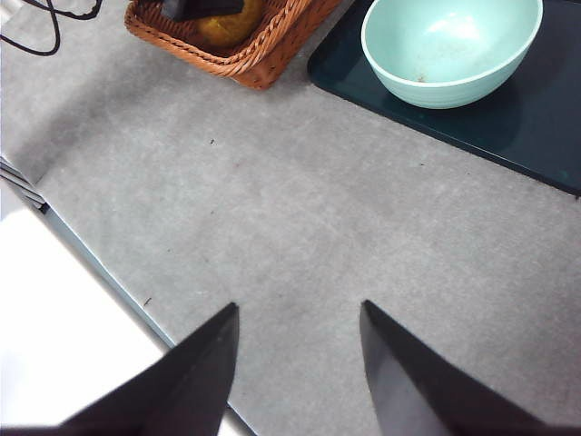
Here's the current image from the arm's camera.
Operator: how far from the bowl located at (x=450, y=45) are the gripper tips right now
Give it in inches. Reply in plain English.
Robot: I'd put it at 12.2 inches.
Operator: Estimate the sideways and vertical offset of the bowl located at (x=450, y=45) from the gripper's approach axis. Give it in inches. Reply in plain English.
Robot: The gripper should go 5.0 inches right and 3.2 inches up.
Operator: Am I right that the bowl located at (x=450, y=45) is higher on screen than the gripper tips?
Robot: Yes.
